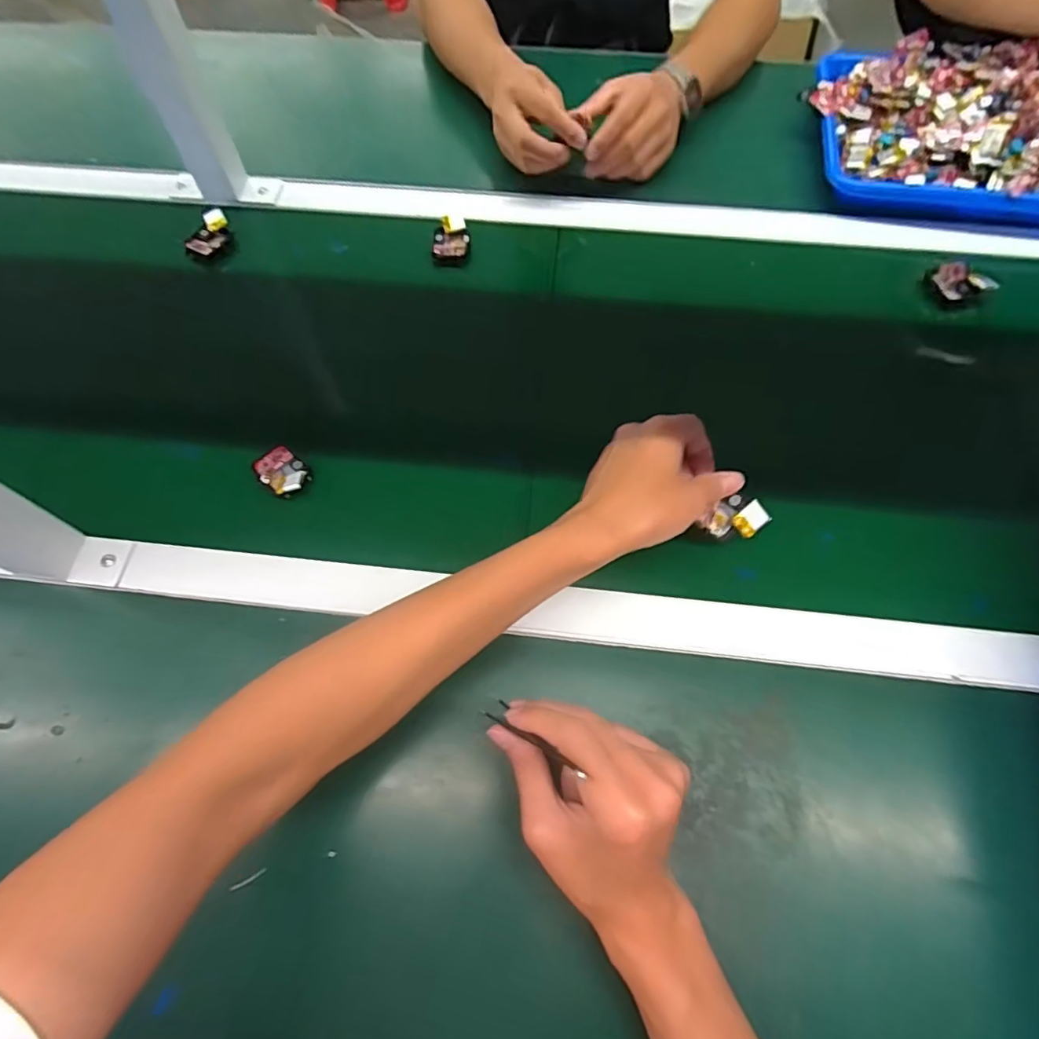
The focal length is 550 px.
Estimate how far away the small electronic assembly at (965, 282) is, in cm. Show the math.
Opposite edges: (922, 285), (999, 285)
Real span ≈ 7.4 cm
Span in pixels = 999 − 922 = 77 px
Depth = focal length × real span / span in pixels = 550 × 7.4 / 77 = 52.9 cm
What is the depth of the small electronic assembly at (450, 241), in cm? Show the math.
Opposite edges: (448, 215), (448, 267)
Real span ≈ 5.4 cm
Span in pixels = 267 − 215 = 52 px
Depth = focal length × real span / span in pixels = 550 × 5.4 / 52 = 57.1 cm
